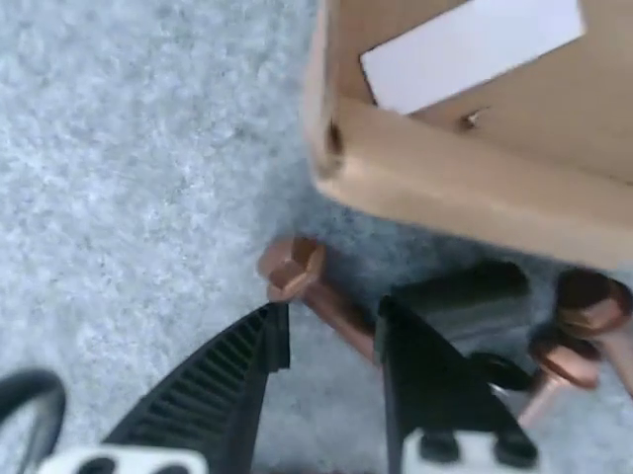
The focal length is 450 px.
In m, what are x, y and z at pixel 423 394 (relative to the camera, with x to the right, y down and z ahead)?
(0.021, 0.030, 0.084)

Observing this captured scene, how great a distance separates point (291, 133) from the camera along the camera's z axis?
0.114m

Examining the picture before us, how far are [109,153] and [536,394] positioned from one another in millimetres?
139

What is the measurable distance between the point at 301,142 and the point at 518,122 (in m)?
0.055

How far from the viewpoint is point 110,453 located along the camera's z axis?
0.073 metres

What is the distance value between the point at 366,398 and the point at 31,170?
4.64 inches

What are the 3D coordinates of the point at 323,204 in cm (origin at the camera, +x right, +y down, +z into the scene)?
(0.2, -0.9, 12.1)

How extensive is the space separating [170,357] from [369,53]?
10.3cm

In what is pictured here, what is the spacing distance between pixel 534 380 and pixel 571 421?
3.6cm

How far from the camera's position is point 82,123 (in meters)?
0.111

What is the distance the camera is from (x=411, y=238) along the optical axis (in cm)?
12.6

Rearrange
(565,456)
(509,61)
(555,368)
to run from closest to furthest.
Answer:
(509,61)
(555,368)
(565,456)

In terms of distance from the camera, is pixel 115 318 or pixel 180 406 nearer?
pixel 180 406

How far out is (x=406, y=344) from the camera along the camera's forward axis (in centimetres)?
9.9

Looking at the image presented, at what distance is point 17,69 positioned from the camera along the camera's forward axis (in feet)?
0.345

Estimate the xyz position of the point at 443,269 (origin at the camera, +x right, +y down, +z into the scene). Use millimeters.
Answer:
(38, 9, 130)

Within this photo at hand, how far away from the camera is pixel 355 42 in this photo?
0.343 feet

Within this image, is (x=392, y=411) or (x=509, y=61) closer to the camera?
(x=392, y=411)

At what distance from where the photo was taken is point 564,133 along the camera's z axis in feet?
0.377

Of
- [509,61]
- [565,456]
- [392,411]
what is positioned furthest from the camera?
[565,456]

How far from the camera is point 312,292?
0.119 meters
